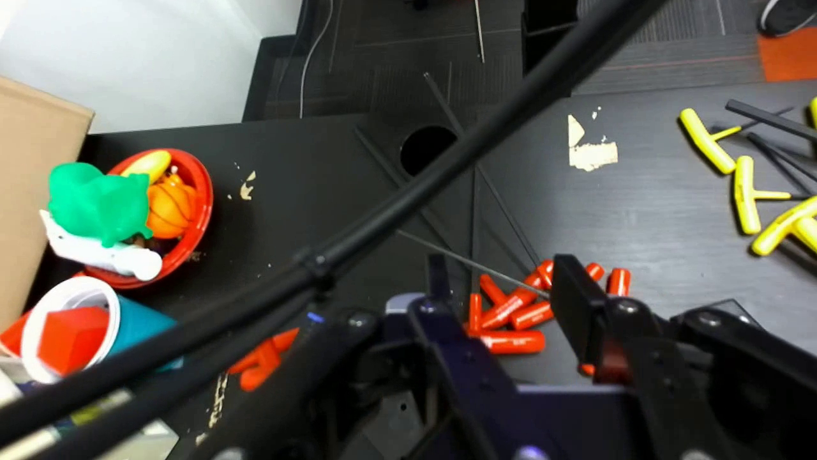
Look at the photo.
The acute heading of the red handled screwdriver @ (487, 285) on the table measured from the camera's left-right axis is 51°.
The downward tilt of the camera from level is 65°.
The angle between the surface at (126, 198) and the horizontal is 77°.
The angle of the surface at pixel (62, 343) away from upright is 72°.
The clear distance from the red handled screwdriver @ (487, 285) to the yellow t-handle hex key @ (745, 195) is 22.9 centimeters.
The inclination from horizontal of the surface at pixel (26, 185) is 64°.
